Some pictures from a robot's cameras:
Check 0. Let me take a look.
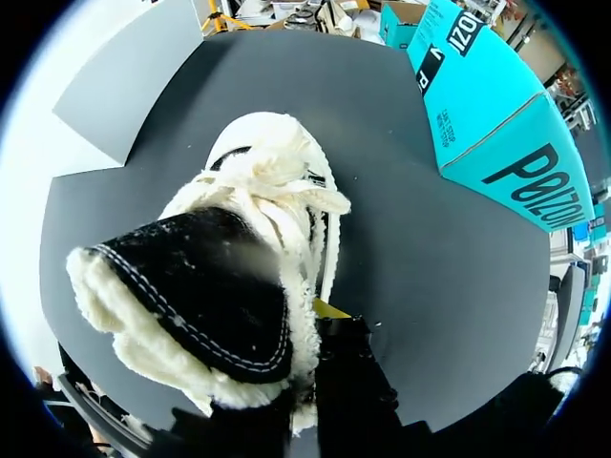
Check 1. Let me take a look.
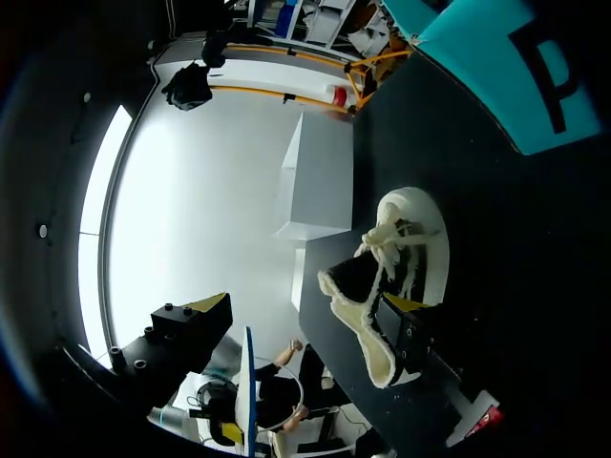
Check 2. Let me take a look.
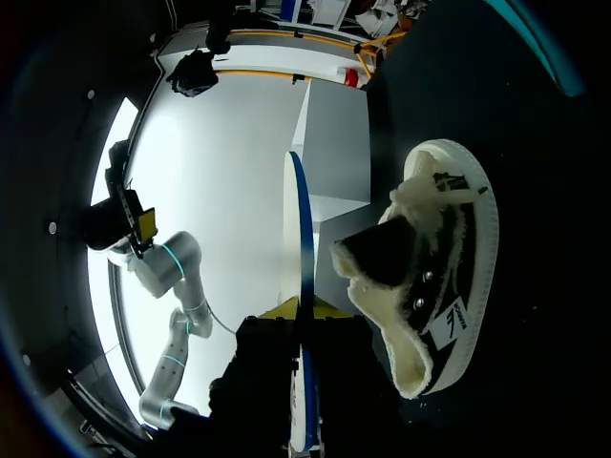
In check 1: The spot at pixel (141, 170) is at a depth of 143 centimetres.
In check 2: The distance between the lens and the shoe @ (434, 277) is 11 centimetres.
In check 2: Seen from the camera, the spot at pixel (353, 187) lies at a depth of 37 centimetres.
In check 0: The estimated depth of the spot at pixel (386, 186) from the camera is 17 centimetres.
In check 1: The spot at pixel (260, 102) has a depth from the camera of 181 centimetres.
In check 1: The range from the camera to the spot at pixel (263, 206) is 171 centimetres.
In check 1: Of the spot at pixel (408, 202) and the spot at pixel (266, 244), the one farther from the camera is the spot at pixel (266, 244).
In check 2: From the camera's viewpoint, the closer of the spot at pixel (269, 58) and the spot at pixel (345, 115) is the spot at pixel (345, 115).
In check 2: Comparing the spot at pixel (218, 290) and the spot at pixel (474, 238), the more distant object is the spot at pixel (218, 290).
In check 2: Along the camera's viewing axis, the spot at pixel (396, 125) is 29 centimetres out.
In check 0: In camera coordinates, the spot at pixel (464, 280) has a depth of 16 centimetres.
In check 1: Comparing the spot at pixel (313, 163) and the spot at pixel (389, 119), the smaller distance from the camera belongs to the spot at pixel (389, 119).
